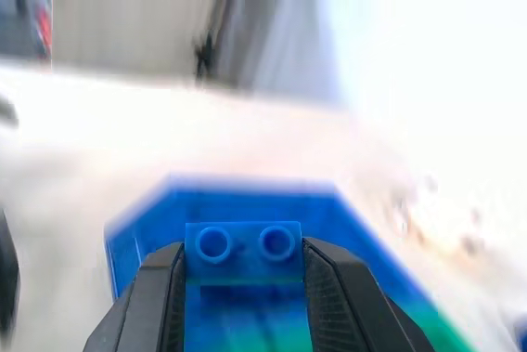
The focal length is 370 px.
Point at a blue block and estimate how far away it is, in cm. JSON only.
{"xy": [242, 244], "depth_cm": 9.9}
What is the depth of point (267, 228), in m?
0.099
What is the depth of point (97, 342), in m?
0.064
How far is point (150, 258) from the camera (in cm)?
8.6
